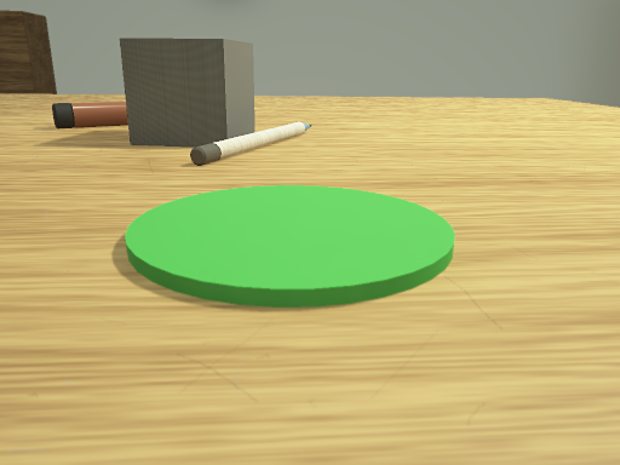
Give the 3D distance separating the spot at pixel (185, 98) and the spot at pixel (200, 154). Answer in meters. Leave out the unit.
0.06
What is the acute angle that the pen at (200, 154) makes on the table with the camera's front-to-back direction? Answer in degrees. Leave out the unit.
22
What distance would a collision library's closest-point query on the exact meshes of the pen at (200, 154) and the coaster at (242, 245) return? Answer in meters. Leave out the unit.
0.06
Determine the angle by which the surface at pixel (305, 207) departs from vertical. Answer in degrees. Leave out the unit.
90
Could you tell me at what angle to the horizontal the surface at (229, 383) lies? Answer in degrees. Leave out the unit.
0
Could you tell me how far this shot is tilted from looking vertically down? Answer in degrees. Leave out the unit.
71
